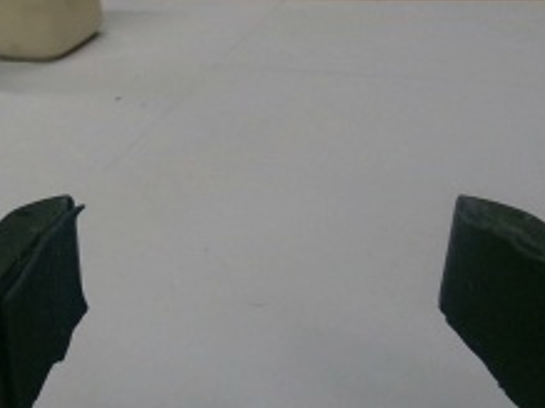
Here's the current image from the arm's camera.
Query: Report the depth value at the surface at (x=421, y=23).
Result: ~403 mm.
Query: Where along the depth axis is the surface at (x=421, y=95), counting from the camera?
Result: ~309 mm.
Query: What depth does the camera see the surface at (x=444, y=404) at?
Result: ~156 mm.
Query: What's nearer the camera in this picture, the surface at (x=220, y=1) or the surface at (x=459, y=78)?
Result: The surface at (x=459, y=78).
Query: Hey, which is nearer the camera, the surface at (x=140, y=404) or the surface at (x=486, y=46)?
Result: The surface at (x=140, y=404).
